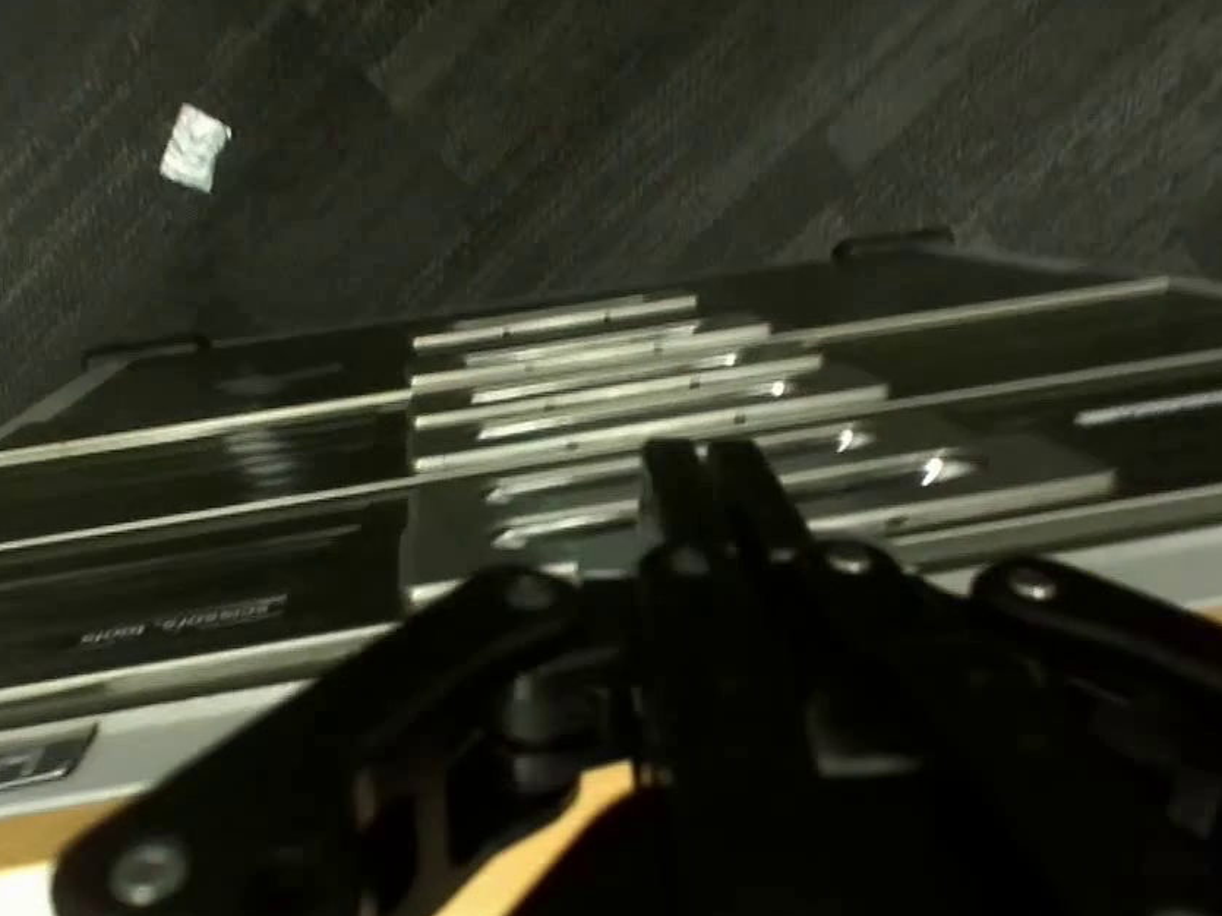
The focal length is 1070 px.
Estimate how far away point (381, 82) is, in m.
0.977
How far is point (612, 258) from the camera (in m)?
1.053
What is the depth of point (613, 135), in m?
1.017
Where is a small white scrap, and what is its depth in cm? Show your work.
Location: (195, 148)
Edges: (182, 184), (208, 114)
Size in the image = sqrt((208 - 182)^2 + (184 - 114)^2) = 75 px
Physical size: about 6.7 cm
Depth = focal length * physical size / size in the image = 1070 * 6.7 / 75 = 95.6 cm
